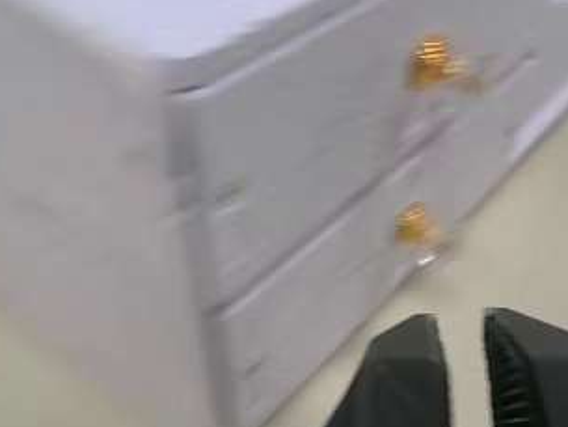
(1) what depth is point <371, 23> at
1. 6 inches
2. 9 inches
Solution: 1
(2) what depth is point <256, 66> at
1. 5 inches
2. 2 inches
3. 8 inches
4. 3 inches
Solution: 1
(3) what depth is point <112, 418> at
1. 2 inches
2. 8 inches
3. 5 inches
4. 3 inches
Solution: 2
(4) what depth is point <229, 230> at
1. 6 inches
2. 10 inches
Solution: 1
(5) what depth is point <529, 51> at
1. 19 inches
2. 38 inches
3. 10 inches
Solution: 3
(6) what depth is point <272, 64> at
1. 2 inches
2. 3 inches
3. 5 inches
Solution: 3
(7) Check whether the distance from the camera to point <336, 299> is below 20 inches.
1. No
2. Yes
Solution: 2
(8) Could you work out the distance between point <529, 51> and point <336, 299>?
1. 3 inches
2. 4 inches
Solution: 2
